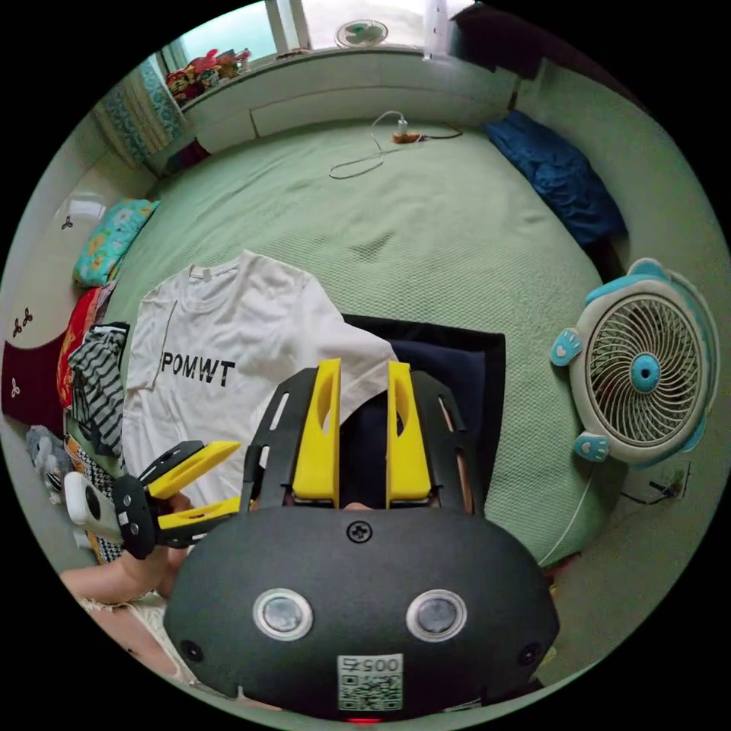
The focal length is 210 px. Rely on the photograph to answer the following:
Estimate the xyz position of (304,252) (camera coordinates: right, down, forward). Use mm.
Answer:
(-115, -213, 338)

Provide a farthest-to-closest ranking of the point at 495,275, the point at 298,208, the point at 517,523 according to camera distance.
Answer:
the point at 298,208 → the point at 495,275 → the point at 517,523

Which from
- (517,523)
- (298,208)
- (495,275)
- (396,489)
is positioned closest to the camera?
(396,489)

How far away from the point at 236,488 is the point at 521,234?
0.706 m

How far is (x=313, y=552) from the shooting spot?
40 millimetres

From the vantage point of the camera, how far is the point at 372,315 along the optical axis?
0.972ft

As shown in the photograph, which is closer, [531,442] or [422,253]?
[531,442]

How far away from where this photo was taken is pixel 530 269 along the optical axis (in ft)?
0.995

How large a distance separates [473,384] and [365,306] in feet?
0.601

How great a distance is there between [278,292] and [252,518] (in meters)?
0.342

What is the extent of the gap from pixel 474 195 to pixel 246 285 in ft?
1.758

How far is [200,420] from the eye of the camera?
0.927ft

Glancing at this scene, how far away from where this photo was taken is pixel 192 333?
0.317 meters

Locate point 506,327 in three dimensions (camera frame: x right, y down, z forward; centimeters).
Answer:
(21.2, -6.6, 28.2)

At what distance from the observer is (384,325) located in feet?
0.846

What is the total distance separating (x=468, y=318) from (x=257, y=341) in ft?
1.049

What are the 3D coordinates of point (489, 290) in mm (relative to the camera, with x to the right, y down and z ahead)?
(196, -131, 298)

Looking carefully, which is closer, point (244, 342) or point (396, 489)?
point (396, 489)

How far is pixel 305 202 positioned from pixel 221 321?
0.326 meters

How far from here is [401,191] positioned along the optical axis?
372 millimetres

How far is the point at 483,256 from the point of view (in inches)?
12.42

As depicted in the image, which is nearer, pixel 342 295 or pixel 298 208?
pixel 342 295

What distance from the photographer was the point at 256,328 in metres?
0.302
